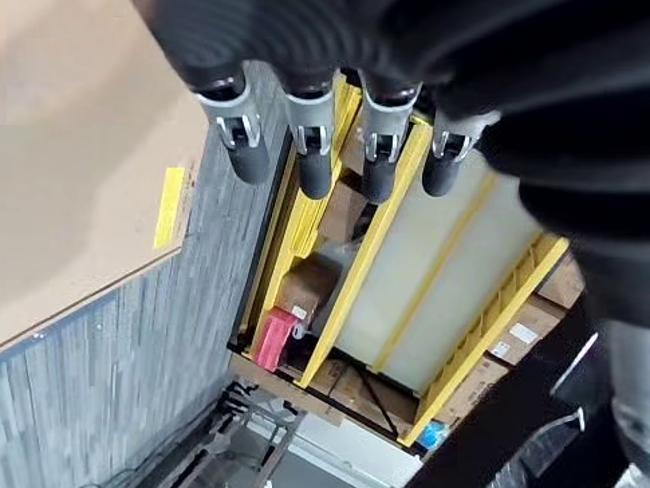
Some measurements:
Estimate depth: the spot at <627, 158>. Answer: 78 mm
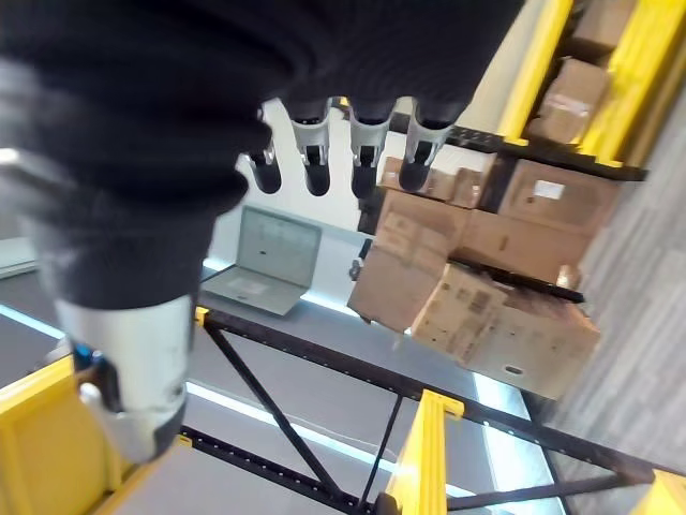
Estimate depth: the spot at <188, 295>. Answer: 88 mm
